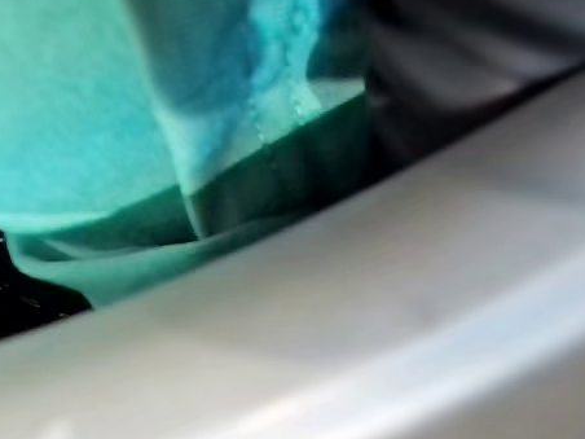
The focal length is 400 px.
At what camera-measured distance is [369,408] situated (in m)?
0.06

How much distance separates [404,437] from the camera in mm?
58

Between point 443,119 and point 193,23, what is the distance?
38 millimetres

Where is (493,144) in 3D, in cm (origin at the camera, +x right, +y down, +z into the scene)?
(3.0, -1.1, 5.9)

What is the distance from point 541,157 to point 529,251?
1.4cm

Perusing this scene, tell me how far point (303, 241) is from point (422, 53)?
32 mm

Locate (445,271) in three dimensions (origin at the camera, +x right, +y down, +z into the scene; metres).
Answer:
(0.023, 0.008, 0.059)

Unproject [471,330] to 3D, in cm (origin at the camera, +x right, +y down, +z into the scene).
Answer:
(2.6, 1.6, 5.7)

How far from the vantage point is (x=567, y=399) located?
0.185 feet

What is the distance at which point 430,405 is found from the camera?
0.06 metres

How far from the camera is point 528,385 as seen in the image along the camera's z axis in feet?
0.19

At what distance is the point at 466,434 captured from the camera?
0.06 metres

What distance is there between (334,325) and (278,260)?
1.3cm

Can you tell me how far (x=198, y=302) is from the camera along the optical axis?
6.6 cm

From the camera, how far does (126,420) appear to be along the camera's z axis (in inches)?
2.43

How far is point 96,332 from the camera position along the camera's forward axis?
6.9 cm
